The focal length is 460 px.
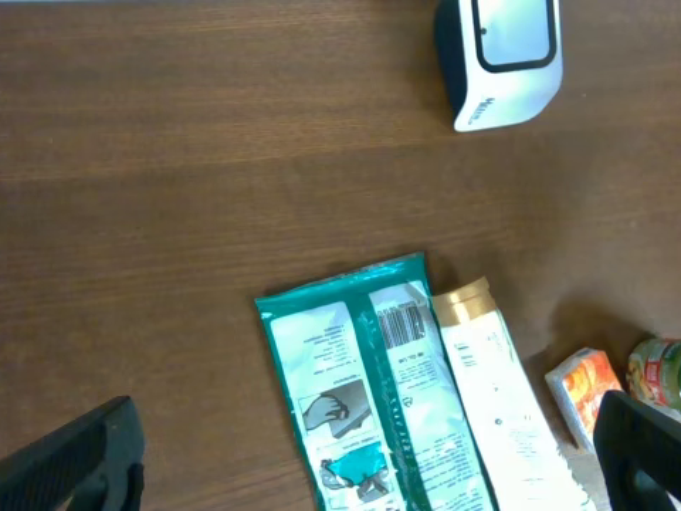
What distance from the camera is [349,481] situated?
343 mm

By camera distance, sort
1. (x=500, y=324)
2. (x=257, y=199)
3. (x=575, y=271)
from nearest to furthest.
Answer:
(x=500, y=324) → (x=257, y=199) → (x=575, y=271)

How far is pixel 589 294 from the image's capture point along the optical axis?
41.4 cm

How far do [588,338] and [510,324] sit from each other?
0.079m

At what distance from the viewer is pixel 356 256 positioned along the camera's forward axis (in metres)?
0.391

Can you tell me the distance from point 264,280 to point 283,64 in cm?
19.1

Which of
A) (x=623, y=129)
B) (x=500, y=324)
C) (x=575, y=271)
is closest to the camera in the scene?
(x=500, y=324)

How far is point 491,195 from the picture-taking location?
16.43 inches

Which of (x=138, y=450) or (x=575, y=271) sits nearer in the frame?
(x=138, y=450)

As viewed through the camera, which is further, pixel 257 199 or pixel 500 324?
pixel 257 199

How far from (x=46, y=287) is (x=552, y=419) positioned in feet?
1.387

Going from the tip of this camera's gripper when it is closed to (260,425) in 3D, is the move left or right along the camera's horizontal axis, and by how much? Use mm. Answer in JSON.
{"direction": "left", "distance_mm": 67}

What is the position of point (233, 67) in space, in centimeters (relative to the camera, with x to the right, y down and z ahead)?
(-9.1, -16.2, 40.3)

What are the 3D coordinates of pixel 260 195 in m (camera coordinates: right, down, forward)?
(-0.066, -0.050, 0.389)

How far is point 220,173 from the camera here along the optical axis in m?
0.387

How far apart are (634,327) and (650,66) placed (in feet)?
0.923

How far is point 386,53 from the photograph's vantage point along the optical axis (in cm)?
42.6

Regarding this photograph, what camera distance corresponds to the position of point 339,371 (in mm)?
357

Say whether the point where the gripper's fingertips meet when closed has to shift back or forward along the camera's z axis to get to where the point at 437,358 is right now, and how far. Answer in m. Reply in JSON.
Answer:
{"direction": "forward", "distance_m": 0.274}

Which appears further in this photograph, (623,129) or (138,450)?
(623,129)

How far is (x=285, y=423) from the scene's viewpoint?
0.361m

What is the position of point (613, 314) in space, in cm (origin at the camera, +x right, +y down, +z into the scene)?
(25.7, 5.5, 41.4)

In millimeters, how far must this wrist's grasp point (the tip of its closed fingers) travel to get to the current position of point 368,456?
280

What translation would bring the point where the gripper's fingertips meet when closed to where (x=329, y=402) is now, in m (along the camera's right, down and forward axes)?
(-0.013, 0.078, 0.258)

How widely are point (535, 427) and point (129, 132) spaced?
39.6 centimetres

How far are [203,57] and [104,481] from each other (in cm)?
38.6

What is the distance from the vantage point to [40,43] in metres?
0.384
